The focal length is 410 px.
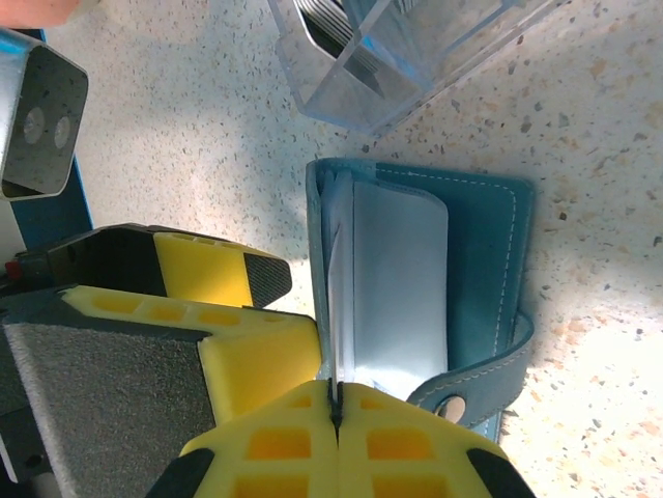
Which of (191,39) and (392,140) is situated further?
(191,39)

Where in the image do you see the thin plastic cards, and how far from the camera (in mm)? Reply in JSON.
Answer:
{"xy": [332, 30], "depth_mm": 95}

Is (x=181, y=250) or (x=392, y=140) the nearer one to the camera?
(x=392, y=140)

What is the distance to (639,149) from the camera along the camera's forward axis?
96 mm

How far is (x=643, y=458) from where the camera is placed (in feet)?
0.37

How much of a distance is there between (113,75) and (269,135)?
0.25 meters

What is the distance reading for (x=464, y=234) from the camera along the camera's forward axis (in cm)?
13.4

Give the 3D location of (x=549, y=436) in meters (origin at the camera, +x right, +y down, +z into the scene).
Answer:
(0.071, 0.060, 0.132)

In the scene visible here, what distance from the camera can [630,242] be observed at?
0.335 feet

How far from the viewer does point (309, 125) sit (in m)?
0.18

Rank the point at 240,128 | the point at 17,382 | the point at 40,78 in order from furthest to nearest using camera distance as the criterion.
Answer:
the point at 240,128 → the point at 40,78 → the point at 17,382

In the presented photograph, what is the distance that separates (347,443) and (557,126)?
9.7cm

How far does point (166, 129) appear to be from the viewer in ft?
0.99

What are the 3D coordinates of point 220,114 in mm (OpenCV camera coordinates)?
(-67, -82, 239)

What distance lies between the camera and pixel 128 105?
351 millimetres

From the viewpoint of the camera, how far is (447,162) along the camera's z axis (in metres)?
0.14

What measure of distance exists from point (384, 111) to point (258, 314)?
85 mm

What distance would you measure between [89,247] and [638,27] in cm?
18.5
